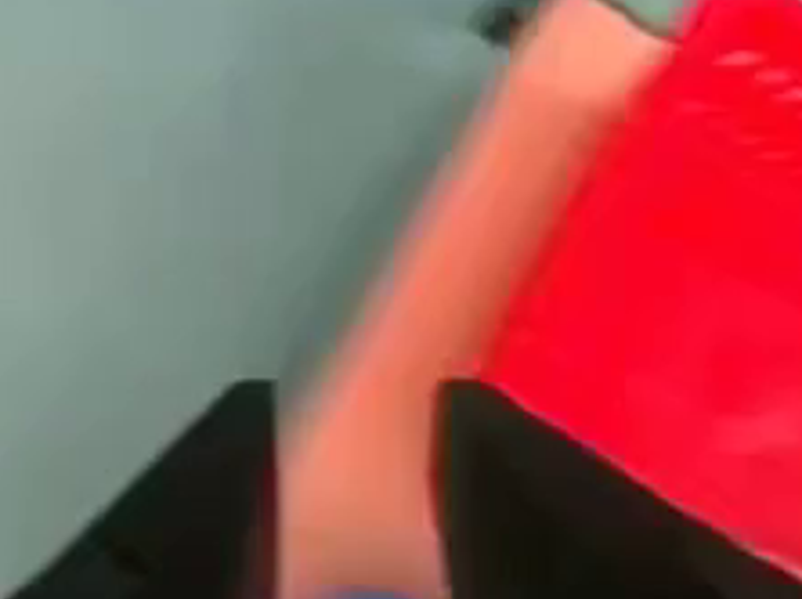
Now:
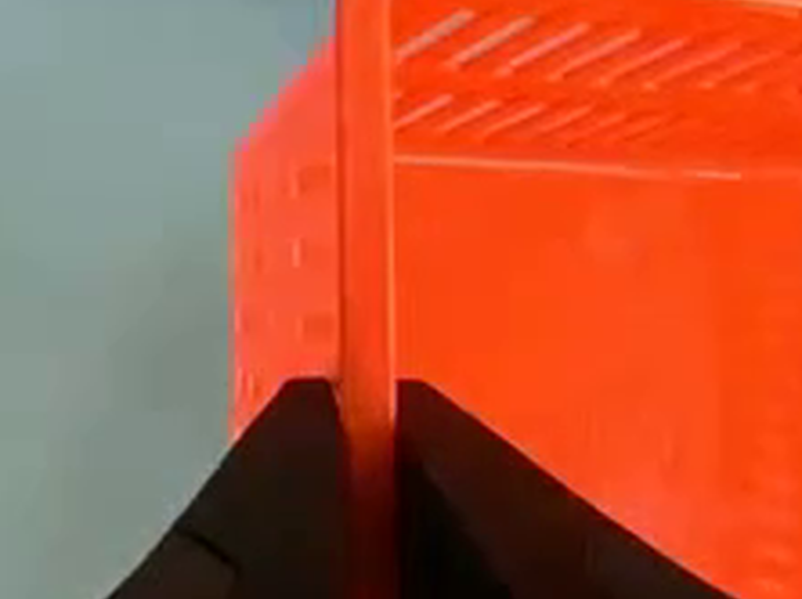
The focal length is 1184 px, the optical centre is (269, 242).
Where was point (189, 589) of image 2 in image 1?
on the gripper
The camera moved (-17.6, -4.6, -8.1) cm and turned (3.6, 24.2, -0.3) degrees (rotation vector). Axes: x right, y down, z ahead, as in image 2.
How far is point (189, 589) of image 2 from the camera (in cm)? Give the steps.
In image 1: it moves with the camera, so can't triangulate
Estimated depth ~ 6.7 cm
